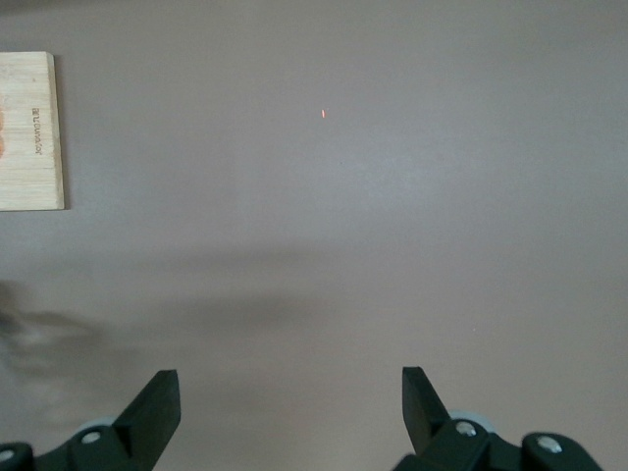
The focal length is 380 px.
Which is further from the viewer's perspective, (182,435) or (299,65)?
(182,435)

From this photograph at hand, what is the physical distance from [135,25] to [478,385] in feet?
2.549

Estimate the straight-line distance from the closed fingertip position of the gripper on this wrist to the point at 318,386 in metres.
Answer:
0.486

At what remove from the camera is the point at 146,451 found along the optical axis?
0.397 ft

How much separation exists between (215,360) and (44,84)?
499 mm

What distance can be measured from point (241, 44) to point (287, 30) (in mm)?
73

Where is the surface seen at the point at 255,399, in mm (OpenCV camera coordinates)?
(-100, 267, 619)

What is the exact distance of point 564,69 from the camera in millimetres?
563

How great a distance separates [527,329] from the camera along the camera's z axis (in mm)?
597

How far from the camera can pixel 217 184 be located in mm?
591

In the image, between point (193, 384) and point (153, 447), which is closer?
point (153, 447)

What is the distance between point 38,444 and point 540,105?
976mm

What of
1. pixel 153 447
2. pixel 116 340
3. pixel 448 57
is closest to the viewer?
pixel 153 447

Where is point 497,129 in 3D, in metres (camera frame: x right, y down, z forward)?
(0.275, -0.164, 0.572)

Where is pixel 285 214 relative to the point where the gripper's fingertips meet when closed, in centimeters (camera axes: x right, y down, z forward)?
(-3.8, -9.5, 42.8)

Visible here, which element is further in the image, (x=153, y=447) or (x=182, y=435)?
(x=182, y=435)

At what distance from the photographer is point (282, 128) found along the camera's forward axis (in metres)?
0.581

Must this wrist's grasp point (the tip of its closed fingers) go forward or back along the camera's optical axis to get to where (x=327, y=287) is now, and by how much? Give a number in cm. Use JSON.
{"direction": "forward", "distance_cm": 43.6}

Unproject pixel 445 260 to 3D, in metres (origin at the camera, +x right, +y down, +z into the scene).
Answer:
(0.202, 0.037, 0.592)

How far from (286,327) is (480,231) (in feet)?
1.115

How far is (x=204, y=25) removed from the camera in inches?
22.47

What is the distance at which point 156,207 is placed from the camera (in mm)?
596

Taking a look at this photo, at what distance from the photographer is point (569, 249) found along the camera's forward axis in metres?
0.585

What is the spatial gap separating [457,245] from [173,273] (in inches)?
17.74

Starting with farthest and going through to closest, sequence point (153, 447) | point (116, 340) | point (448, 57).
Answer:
point (116, 340) → point (448, 57) → point (153, 447)

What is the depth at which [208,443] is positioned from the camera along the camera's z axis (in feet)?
2.059

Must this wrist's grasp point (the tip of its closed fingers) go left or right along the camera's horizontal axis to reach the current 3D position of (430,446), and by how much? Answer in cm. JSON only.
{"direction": "right", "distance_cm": 4.1}
